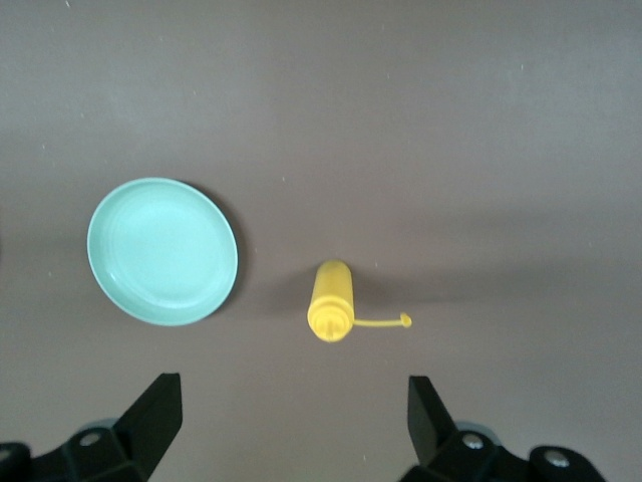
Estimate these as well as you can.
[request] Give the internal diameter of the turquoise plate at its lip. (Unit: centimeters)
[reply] 18.8
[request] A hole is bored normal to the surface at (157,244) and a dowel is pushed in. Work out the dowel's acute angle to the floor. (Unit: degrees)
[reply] 89
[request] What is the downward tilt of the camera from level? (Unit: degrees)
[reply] 76
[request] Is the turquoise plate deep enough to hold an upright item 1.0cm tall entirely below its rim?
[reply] yes
